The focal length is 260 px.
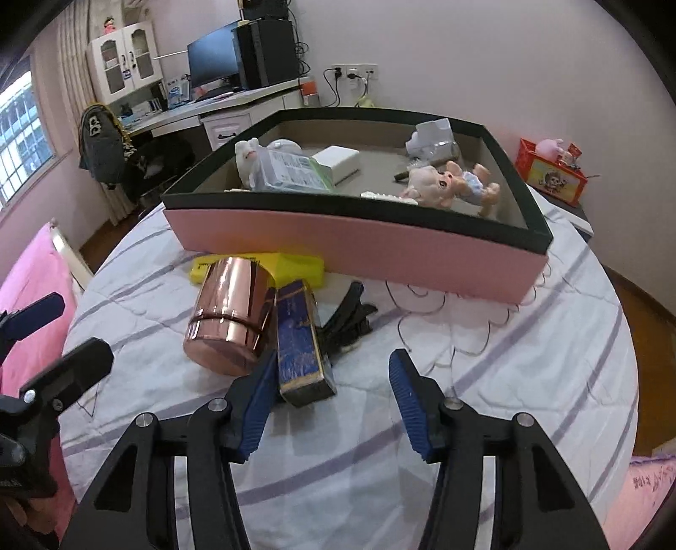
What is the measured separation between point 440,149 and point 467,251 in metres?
0.145

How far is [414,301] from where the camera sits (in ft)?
0.515

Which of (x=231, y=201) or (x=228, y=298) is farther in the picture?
(x=231, y=201)

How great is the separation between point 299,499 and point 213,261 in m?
0.166

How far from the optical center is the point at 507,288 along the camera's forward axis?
139 mm

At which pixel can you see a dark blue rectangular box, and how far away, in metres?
(301, 345), 0.108 metres

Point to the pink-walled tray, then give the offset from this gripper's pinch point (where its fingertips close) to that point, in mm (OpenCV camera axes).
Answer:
(350, 245), offset (9, -63, 25)

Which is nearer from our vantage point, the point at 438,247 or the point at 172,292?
the point at 438,247

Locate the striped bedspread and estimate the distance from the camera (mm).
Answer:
(527, 338), 129 mm

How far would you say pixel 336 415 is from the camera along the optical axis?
0.119 m

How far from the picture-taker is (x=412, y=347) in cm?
13.8

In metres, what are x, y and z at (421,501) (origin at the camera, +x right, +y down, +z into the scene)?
(0.040, 0.097, 0.085)

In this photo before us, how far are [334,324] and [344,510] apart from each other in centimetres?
9.5

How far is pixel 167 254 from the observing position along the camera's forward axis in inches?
8.09

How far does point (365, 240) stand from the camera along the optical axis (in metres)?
0.148

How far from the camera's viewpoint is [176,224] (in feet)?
0.609

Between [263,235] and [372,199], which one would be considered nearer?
[372,199]

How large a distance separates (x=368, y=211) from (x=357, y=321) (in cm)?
6.0

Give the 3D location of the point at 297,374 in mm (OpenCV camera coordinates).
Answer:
(-14, 32, 96)

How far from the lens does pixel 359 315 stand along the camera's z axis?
14.6 centimetres
